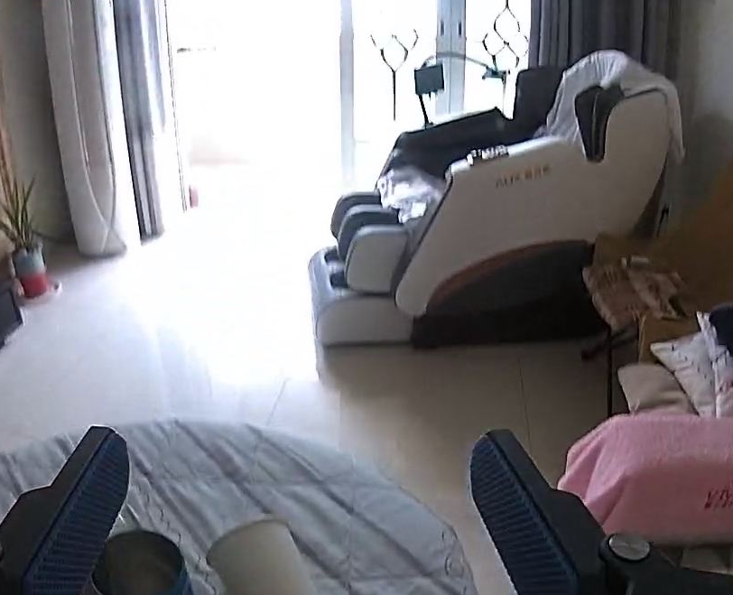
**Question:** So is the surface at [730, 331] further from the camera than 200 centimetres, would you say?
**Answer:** No

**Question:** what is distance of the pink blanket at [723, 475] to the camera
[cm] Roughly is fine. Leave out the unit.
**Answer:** 71

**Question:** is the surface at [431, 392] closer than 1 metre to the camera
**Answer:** No

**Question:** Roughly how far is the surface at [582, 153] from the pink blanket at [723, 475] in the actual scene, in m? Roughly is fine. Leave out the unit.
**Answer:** 1.21

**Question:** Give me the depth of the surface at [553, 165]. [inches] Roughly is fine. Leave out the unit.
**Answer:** 65

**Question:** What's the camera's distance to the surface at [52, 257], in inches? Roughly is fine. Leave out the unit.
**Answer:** 101

